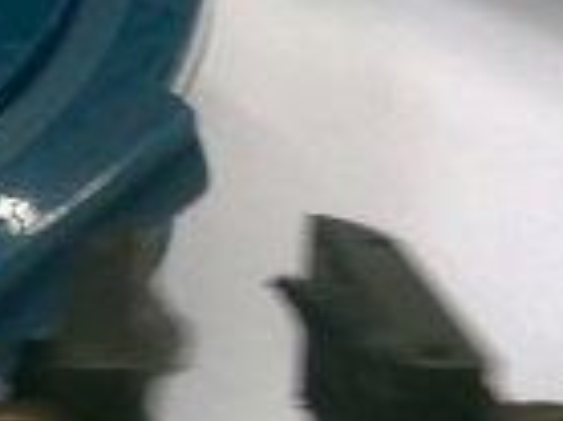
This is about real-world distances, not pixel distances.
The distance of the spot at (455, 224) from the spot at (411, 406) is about 12.2 cm.
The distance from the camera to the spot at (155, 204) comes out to 10.8 cm.
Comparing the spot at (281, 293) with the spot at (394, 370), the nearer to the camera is the spot at (394, 370).
